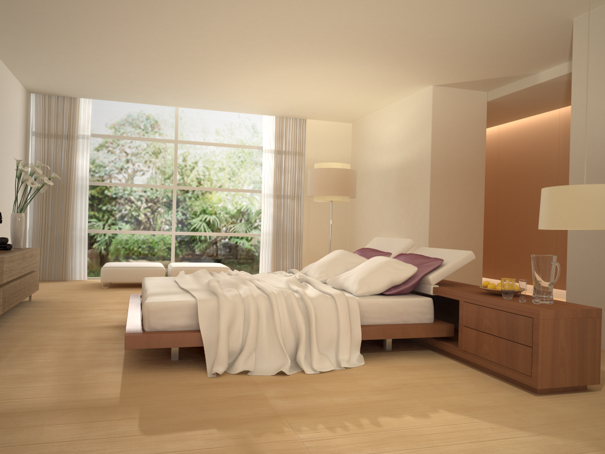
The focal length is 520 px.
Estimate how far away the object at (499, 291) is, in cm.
397.6
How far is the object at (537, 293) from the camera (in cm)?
350.7
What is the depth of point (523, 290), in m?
3.553
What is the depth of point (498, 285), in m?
3.948
